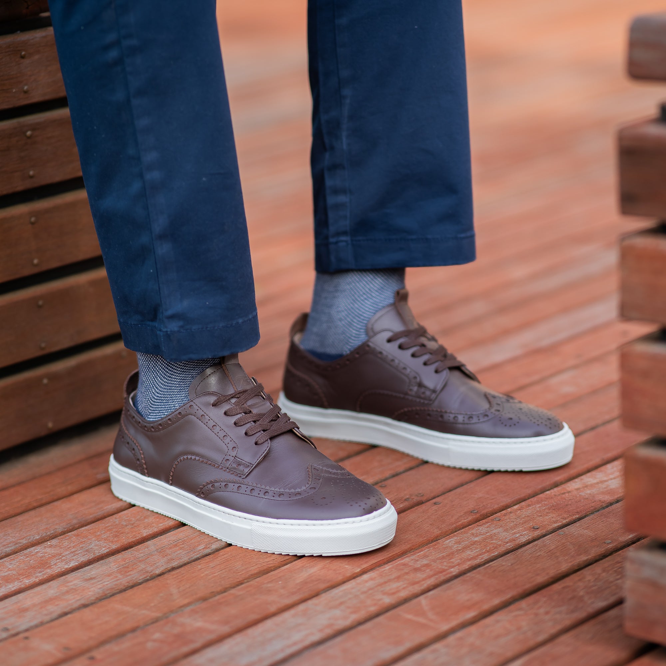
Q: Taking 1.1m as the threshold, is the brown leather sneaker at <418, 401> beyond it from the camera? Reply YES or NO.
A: YES
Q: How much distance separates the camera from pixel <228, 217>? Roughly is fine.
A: 1.2m, roughly.
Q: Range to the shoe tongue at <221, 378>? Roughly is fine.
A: 1.3m, roughly.
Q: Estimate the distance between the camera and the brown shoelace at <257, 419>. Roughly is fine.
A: 1.3m from the camera.
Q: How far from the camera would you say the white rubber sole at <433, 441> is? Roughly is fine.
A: It's roughly 1.4m from the lens.
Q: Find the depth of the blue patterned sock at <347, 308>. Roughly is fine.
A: The blue patterned sock at <347, 308> sits about 1.4m away.
